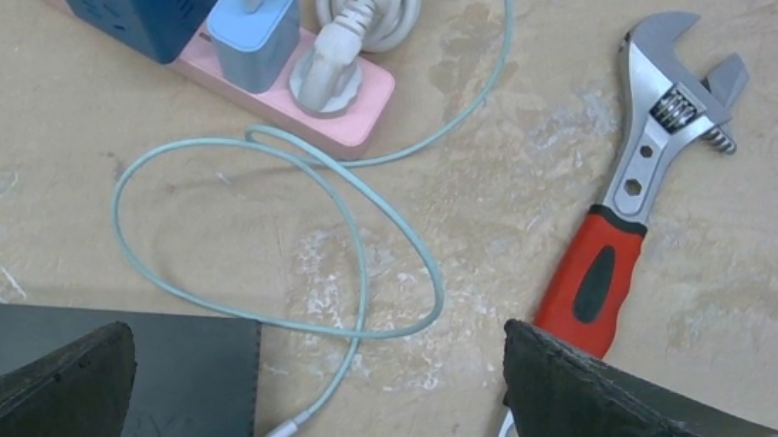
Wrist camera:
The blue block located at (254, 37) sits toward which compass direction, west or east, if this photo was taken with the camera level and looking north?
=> west
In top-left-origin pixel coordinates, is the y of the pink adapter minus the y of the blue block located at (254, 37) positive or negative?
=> positive
